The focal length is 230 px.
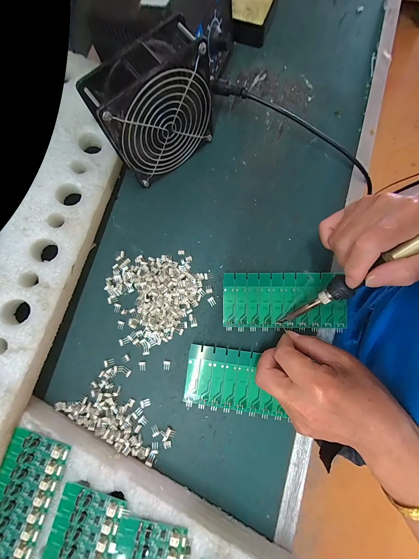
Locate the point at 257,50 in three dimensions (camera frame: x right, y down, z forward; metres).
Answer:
(0.069, -0.331, 0.336)

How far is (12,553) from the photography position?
21.6 centimetres

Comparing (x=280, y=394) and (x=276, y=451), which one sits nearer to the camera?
(x=280, y=394)

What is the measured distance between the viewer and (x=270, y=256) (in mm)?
292

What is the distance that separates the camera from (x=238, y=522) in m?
0.241

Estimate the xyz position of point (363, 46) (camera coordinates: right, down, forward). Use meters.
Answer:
(0.221, -0.334, 0.334)

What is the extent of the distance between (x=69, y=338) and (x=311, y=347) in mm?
279

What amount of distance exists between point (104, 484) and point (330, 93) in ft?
1.771

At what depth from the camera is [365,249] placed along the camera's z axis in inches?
7.14

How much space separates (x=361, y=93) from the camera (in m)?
0.321

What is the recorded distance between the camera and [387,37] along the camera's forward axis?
1.073 feet

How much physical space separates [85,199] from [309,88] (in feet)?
1.106

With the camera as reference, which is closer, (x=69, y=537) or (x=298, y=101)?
(x=69, y=537)

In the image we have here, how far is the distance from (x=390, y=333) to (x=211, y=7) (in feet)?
1.344

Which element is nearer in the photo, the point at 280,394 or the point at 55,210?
the point at 280,394

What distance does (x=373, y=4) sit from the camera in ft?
1.144

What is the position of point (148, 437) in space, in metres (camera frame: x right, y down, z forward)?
(-0.069, 0.178, 0.263)

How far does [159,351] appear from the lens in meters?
0.277

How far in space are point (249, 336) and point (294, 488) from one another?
0.165 m

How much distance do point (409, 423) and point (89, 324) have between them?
1.086 ft

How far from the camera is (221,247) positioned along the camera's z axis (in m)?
0.297

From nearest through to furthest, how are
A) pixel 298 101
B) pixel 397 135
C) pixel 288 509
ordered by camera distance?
1. pixel 288 509
2. pixel 298 101
3. pixel 397 135

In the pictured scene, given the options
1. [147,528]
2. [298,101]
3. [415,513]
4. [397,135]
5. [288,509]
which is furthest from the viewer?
[397,135]
